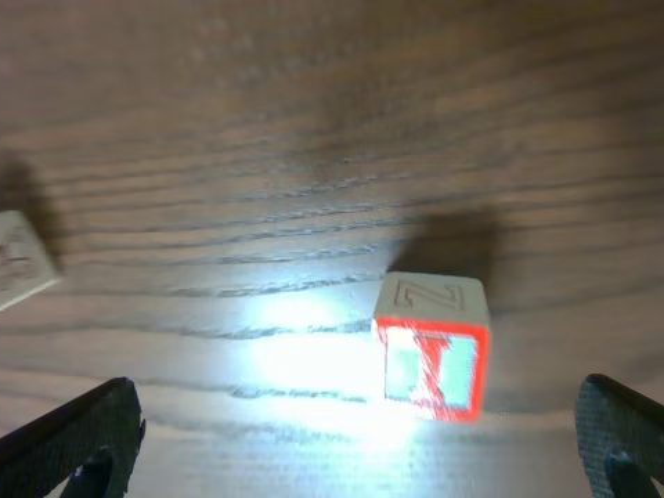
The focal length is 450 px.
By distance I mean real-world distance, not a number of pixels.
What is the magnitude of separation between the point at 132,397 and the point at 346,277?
0.231 ft

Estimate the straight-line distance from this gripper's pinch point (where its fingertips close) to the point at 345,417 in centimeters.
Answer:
7.3

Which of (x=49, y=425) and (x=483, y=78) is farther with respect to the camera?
(x=483, y=78)

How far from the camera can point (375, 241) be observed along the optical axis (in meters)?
0.137

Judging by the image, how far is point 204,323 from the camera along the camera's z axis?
162 millimetres

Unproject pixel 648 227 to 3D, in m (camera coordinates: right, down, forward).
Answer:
(0.086, -0.006, 0.118)

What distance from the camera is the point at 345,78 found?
4.85 inches

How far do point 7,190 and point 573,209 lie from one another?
18.6cm

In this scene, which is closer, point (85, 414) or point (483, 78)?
point (85, 414)

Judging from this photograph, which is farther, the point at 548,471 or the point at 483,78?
the point at 548,471

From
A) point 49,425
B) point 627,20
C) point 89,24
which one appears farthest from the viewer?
point 89,24

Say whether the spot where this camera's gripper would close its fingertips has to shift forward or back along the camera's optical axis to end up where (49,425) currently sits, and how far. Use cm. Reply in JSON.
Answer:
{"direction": "back", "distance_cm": 1.9}

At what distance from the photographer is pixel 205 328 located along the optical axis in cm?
16.3

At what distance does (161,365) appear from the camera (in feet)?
0.569

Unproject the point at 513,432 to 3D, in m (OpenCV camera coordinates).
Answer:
(0.062, 0.062, 0.149)

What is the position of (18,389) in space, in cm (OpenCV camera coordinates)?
(-13.3, 6.0, 19.6)

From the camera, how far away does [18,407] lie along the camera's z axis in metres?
0.200

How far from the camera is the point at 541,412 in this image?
144 mm

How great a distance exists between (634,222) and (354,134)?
8.1 cm

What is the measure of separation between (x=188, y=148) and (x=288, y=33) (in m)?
0.046

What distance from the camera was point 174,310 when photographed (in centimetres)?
16.3

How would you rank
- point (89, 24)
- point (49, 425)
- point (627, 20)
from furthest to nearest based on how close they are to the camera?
1. point (89, 24)
2. point (627, 20)
3. point (49, 425)

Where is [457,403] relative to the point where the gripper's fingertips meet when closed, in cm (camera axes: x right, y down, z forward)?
(2.9, 0.6, 2.1)

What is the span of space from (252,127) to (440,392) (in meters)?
0.091

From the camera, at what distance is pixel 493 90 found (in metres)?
0.116

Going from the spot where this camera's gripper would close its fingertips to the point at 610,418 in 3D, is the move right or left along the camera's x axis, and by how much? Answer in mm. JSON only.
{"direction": "right", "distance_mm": 45}

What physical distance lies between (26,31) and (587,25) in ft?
0.525
